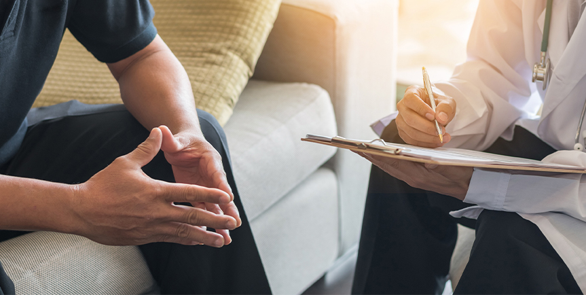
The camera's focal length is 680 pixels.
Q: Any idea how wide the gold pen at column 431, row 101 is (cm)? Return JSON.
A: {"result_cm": 0.9}
